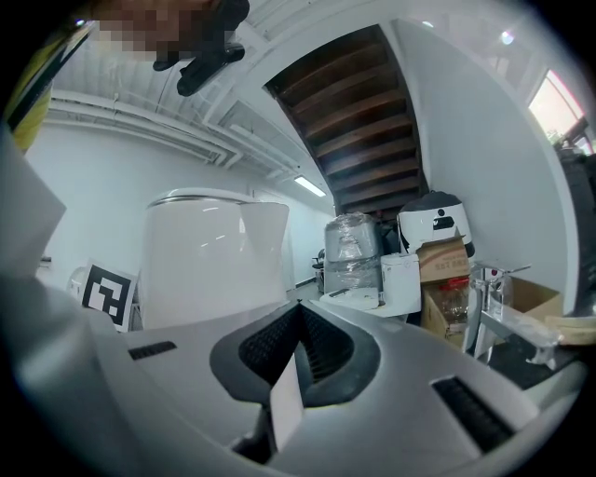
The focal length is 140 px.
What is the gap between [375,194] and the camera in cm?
186.8

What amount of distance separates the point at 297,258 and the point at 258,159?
2.373 meters

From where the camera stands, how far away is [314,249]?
13.767ft

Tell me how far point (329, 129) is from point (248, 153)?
4.419 ft

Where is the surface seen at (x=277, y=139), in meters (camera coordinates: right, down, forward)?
(-0.359, -1.587, 2.061)

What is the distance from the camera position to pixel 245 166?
2.425 m

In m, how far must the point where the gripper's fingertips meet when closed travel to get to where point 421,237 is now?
1.154

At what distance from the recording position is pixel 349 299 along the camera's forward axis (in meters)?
0.828

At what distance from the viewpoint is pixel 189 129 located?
1217 millimetres

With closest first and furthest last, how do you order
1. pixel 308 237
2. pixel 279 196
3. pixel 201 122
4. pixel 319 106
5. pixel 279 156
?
pixel 319 106 < pixel 201 122 < pixel 279 156 < pixel 279 196 < pixel 308 237

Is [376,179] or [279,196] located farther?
[279,196]

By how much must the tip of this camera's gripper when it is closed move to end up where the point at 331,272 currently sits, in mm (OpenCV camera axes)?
(320, 322, 1248)

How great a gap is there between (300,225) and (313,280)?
1.631 metres

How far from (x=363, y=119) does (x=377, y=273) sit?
162.1 cm

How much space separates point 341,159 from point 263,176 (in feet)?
5.825

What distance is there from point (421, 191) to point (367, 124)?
3.811 feet

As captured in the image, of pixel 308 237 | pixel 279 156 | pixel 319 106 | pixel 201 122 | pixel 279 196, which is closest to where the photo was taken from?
pixel 319 106

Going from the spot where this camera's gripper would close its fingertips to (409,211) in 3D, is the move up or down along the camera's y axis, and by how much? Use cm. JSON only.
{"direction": "up", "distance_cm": 23.5}

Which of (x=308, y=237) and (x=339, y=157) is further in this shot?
(x=308, y=237)

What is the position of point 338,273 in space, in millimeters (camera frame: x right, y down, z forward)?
(376, 373, 1305)

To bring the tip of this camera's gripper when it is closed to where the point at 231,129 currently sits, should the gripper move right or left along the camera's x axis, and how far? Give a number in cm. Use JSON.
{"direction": "left", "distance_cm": 89.8}

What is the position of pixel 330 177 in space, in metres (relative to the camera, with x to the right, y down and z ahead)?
(0.436, -0.820, 1.903)

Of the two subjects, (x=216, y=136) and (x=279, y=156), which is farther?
(x=279, y=156)

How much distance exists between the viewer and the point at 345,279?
1.256 m

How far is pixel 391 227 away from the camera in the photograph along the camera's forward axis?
1.747m

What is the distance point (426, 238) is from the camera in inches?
31.63

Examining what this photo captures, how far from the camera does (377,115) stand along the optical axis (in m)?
1.139
